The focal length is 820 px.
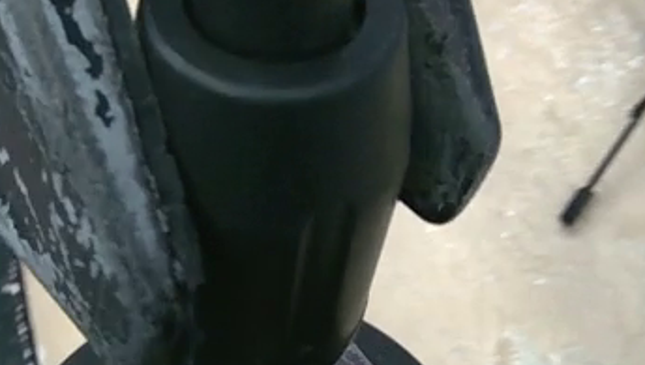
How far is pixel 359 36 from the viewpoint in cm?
6.1

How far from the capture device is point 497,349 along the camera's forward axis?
43.2 cm

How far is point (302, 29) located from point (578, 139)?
422mm

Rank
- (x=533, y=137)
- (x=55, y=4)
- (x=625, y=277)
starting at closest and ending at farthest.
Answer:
(x=55, y=4) → (x=625, y=277) → (x=533, y=137)

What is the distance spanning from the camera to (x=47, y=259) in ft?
0.22

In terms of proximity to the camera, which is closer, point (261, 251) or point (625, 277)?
point (261, 251)

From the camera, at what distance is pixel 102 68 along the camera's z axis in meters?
0.06

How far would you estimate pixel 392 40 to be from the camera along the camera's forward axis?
6.1 centimetres

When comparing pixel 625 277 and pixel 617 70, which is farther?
pixel 617 70

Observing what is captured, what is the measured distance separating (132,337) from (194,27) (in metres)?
0.03

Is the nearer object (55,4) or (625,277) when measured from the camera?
(55,4)

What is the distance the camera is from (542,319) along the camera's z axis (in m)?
0.43

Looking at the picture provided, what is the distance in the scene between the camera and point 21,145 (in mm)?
65

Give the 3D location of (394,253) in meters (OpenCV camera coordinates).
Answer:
(0.039, 0.040, 0.459)

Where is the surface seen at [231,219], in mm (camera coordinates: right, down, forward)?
(-8, 3, 68)

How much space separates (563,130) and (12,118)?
426 mm

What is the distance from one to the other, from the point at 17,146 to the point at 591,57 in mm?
445

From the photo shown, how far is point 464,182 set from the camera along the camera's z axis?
78mm

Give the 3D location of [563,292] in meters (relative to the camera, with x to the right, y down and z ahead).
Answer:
(0.124, 0.057, 0.434)

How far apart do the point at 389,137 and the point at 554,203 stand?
1.319 feet

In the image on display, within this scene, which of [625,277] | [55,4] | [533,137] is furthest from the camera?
[533,137]

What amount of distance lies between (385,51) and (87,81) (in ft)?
0.07

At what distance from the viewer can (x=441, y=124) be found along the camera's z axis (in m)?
0.07
